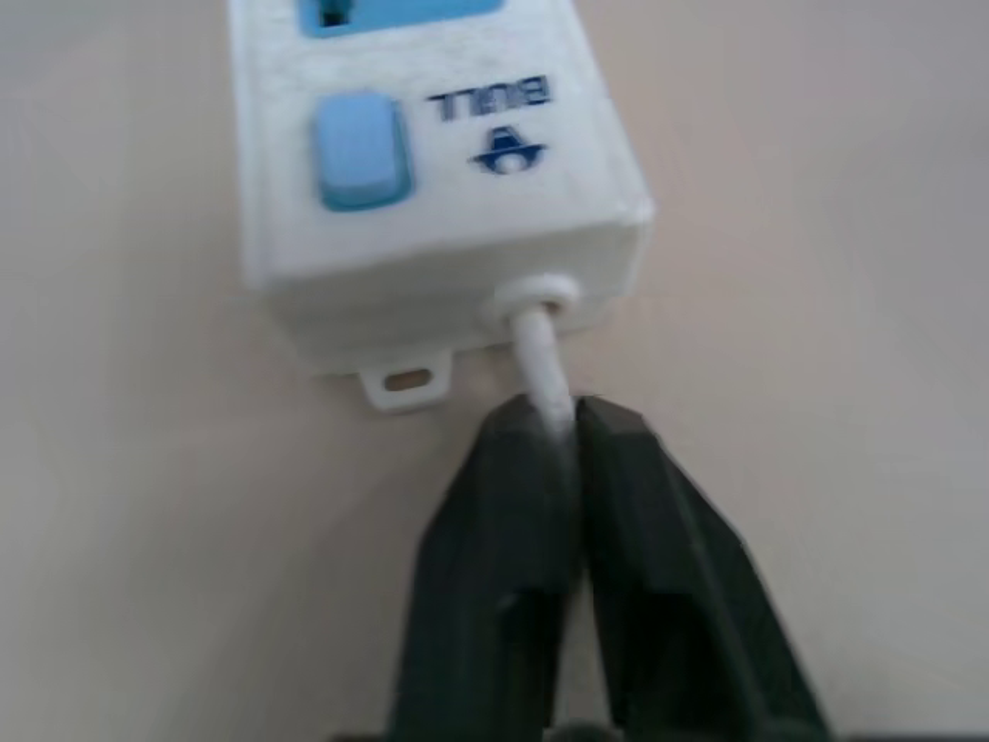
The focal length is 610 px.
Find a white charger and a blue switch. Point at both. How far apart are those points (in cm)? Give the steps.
White charger: pixel (444, 192), depth ≈ 8.9 cm
Blue switch: pixel (362, 142), depth ≈ 9.0 cm
Gap in the image plane ≈ 1.4 cm
Depth gap = 9.0 − 8.9 = 0.1 cm
Distance = √(gap in the image plane² + depth gap²) = √(1.4² + 0.1²) = 1.4 cm
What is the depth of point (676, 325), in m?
0.12
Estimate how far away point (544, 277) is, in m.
0.10
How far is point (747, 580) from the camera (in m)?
0.07
